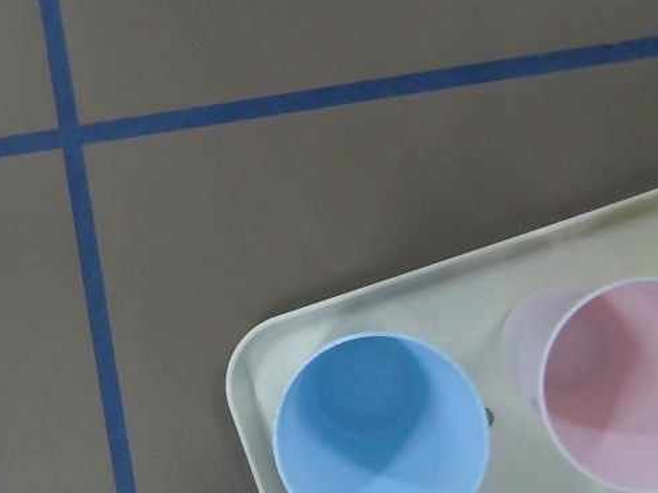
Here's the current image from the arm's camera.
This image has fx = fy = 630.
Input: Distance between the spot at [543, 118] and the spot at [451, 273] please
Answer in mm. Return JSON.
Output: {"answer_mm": 83}
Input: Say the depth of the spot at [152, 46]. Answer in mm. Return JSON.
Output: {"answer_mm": 292}
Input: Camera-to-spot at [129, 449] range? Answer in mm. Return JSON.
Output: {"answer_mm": 295}
